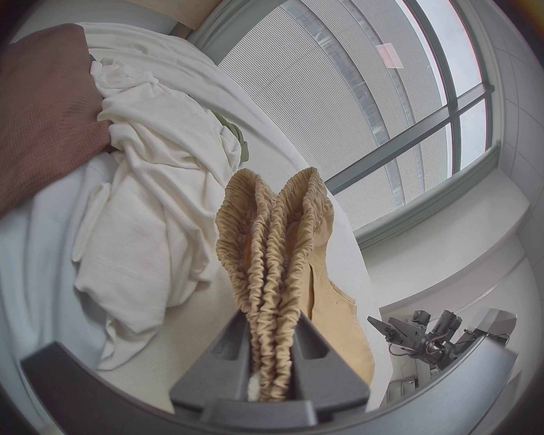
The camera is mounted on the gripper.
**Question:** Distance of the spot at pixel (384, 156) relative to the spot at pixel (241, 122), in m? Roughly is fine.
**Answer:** Around 1.31 metres

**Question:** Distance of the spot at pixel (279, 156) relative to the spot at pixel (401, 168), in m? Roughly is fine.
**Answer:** Around 1.40 metres

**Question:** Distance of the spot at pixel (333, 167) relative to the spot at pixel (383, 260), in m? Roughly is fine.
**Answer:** Around 1.34 metres

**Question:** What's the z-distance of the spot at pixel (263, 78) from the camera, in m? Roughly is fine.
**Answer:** Around 0.81 metres

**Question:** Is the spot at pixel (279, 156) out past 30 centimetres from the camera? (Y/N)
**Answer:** Y

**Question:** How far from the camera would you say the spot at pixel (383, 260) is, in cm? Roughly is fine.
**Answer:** Around 166 centimetres

